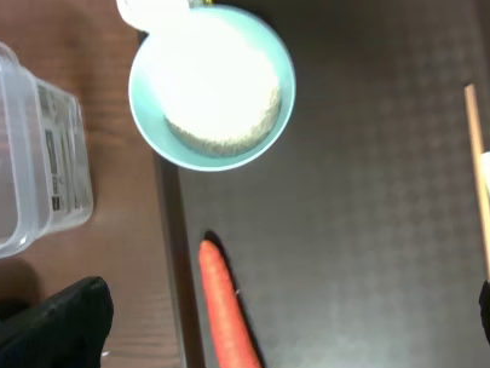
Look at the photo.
Does the orange carrot lie closer than 500 mm to the tips of the claw?
A: No
B: Yes

B

